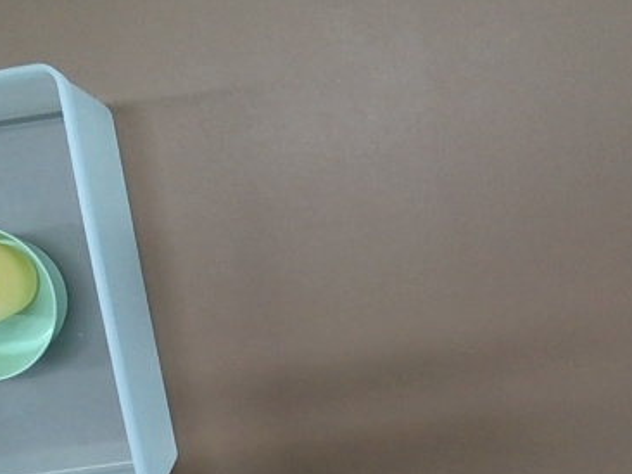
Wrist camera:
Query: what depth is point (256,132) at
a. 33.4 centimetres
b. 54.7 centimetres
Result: b
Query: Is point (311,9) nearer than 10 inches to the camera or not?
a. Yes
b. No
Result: b
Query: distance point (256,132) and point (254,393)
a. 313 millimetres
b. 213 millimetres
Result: b
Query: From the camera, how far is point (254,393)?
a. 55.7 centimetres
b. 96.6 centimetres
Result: a
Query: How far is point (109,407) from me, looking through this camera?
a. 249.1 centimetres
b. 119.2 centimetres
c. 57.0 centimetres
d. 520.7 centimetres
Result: c
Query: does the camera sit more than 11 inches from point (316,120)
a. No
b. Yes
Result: b
